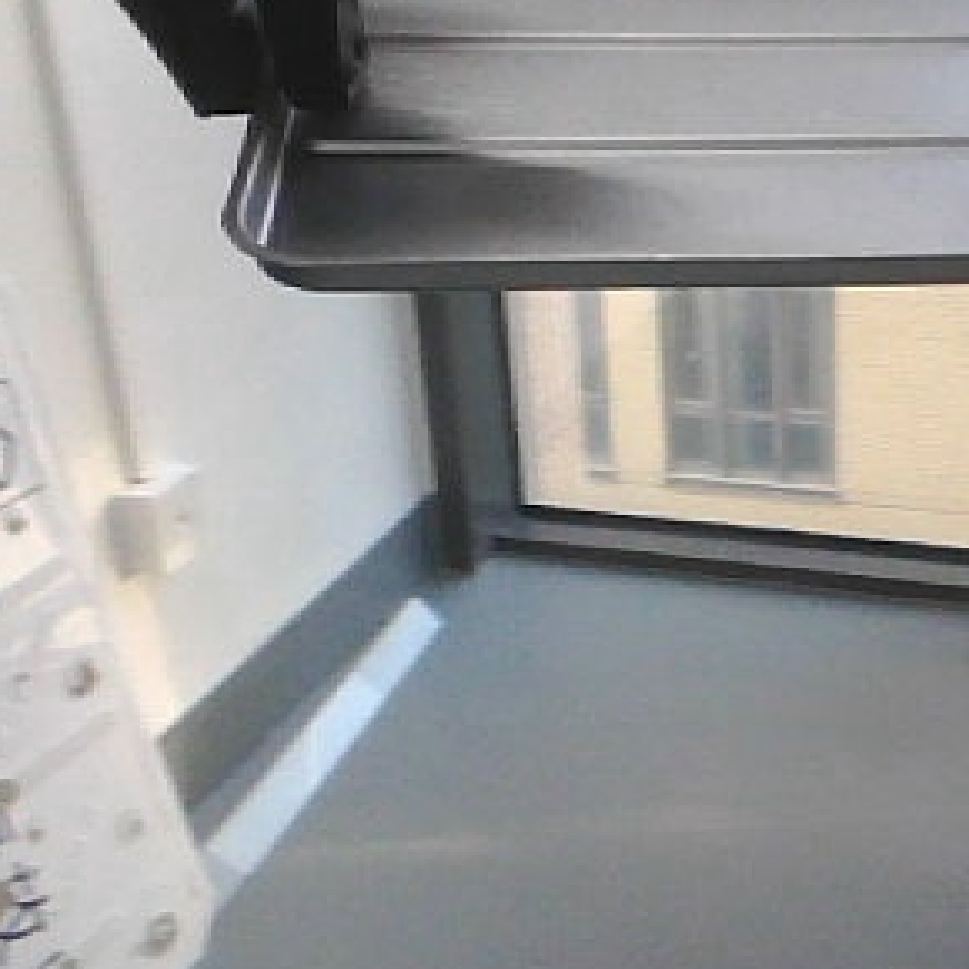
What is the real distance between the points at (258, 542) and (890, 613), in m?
0.802
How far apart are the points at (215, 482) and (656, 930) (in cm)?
77.7
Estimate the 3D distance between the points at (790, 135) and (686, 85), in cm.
3.1
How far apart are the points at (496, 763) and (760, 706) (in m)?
0.318
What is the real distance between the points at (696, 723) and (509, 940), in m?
0.461
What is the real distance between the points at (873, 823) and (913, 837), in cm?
5.0
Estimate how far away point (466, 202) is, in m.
0.335
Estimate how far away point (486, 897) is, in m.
1.621
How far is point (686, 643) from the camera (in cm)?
206.5
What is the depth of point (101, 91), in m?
1.682
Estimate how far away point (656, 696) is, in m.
1.967
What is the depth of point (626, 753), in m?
1.861
